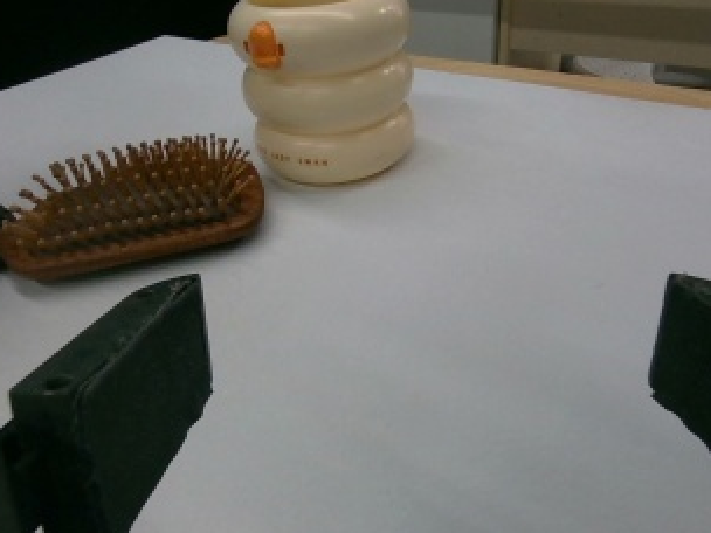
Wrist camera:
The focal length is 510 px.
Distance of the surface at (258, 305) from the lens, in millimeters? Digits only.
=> 233
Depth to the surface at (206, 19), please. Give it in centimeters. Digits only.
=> 152.2
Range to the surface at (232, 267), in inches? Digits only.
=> 10.1
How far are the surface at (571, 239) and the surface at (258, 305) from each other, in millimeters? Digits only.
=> 153
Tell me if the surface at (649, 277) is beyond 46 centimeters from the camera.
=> No
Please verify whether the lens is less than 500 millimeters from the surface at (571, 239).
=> Yes
